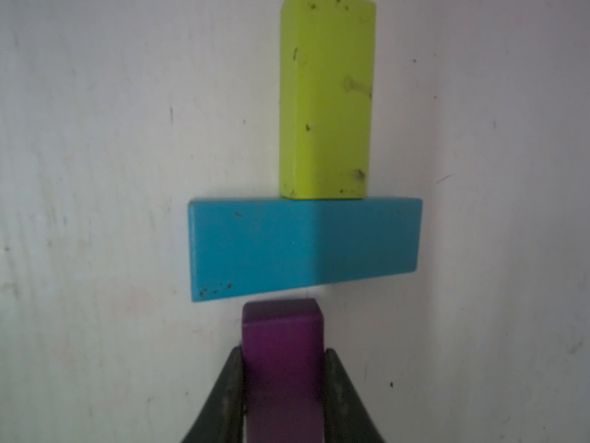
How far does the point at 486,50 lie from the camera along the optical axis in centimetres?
13.1

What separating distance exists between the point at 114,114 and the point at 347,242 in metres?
0.088

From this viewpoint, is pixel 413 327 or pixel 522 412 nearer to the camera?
pixel 413 327

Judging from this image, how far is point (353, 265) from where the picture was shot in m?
0.099

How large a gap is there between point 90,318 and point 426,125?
15.4 centimetres

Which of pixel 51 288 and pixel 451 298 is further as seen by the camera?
pixel 451 298

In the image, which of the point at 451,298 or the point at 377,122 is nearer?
the point at 377,122

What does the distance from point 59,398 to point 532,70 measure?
10.17 inches

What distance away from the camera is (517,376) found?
0.601 feet

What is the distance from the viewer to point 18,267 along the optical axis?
2.71 inches

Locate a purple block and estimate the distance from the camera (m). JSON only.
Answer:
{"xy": [281, 326], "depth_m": 0.085}

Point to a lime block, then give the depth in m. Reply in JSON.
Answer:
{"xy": [327, 100], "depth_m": 0.085}

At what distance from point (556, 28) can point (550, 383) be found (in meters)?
0.229

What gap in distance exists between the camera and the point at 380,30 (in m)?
0.105

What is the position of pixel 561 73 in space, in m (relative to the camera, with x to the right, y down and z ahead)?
(0.159, -0.083, 0.158)

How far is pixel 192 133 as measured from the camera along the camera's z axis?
0.082 m

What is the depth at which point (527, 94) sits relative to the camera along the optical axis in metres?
0.148

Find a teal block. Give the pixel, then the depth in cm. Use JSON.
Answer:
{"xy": [304, 246], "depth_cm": 9.0}

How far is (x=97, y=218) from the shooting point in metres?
0.075

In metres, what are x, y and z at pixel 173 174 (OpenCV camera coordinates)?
(-0.041, -0.015, 0.082)
